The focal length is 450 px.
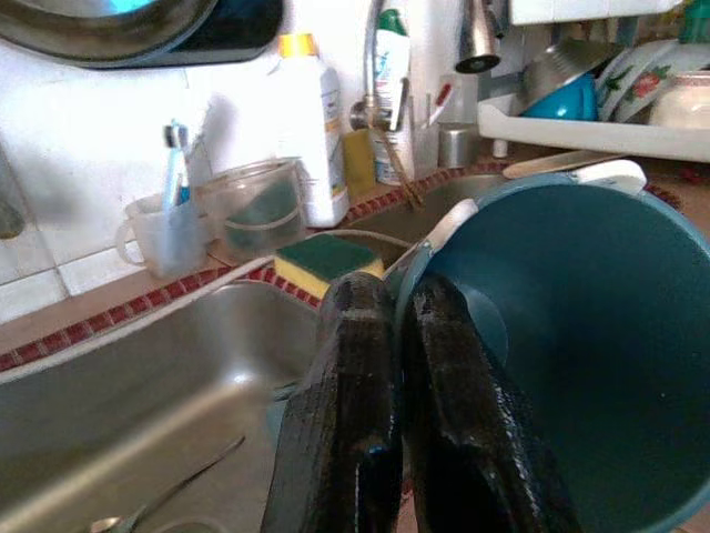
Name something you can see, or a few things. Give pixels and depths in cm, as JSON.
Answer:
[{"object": "blue bowl", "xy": [577, 345], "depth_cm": 11.4}]

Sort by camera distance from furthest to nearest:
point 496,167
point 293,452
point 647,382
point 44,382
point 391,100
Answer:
1. point 496,167
2. point 391,100
3. point 44,382
4. point 647,382
5. point 293,452

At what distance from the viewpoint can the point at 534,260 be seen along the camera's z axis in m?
0.11

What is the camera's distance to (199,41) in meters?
0.46

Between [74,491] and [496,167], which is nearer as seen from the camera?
[74,491]

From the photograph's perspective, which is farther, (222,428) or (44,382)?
(222,428)

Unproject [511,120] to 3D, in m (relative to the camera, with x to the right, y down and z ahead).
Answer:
(0.254, -0.238, 0.738)

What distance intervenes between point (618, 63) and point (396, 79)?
371mm

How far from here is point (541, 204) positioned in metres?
0.09

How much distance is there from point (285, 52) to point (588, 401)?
509 mm

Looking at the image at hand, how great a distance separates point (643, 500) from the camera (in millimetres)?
77

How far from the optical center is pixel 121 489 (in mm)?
434

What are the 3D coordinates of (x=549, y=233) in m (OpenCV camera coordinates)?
(0.042, -0.007, 0.098)

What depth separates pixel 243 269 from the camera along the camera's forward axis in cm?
48.7

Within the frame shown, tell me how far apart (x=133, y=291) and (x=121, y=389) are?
101mm

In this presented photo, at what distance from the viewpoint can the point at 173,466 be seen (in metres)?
0.46

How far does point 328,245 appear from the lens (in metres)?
0.47

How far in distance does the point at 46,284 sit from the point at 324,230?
310 mm
